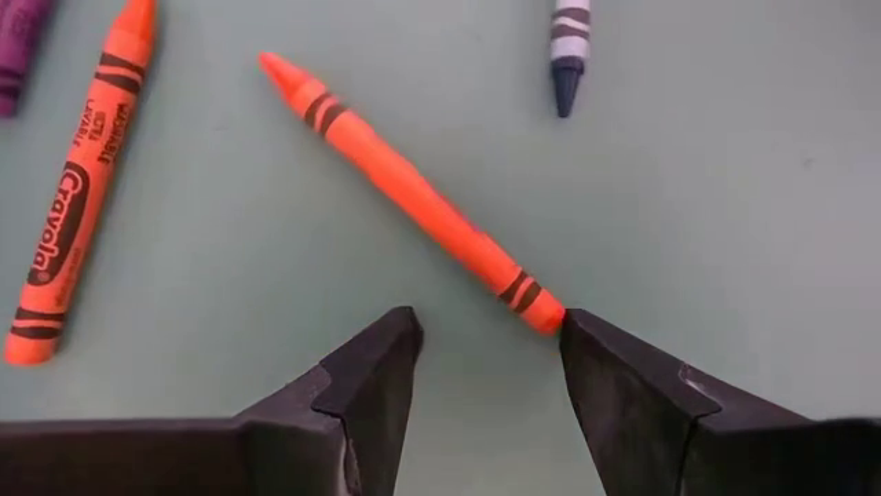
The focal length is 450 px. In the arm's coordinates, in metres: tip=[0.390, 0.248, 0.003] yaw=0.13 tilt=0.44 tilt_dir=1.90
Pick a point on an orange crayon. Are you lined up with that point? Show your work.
Orange crayon: at (393, 174)
Where the gripper would land: (485, 329)
Offset right in the picture ~ -0.020 m
Offset up in the picture ~ 0.035 m
Picture right, in the arm's axes = (cos(yaw), sin(yaw)) = (cos(0.13), sin(0.13)) = (0.992, 0.130)
Picture up, in the arm's axes = (-sin(yaw), cos(yaw)) = (-0.130, 0.992)
Move = offset right * picture right + offset up * picture up = -0.020 * (0.992, 0.130) + 0.035 * (-0.130, 0.992) = (-0.024, 0.032) m
Goal = tip + move = (0.390, 0.248) + (-0.024, 0.032) = (0.366, 0.280) m
Distance to move = sqrt((-0.024)**2 + 0.032**2) = 0.040 m
Lined up (within 0.02 m)? 0.040 >= 0.02, so no
